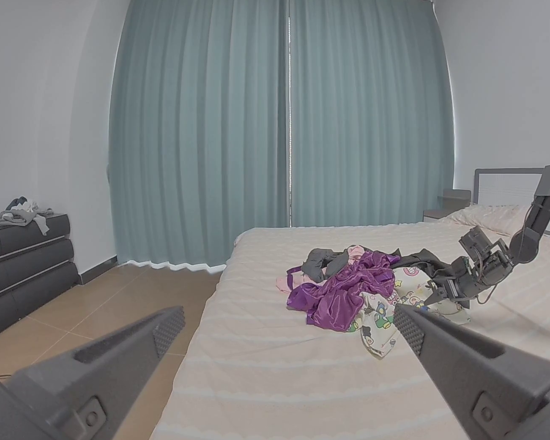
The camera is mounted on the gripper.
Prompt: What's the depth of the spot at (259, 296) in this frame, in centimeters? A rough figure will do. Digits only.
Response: 62

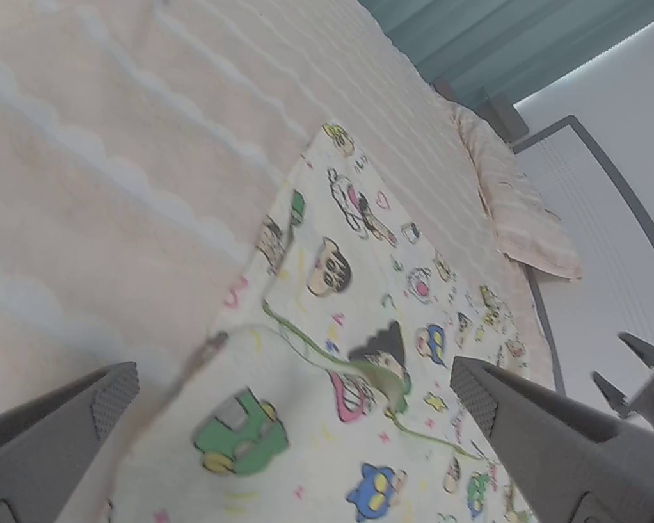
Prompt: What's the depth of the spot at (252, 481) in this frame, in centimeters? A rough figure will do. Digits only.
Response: 15

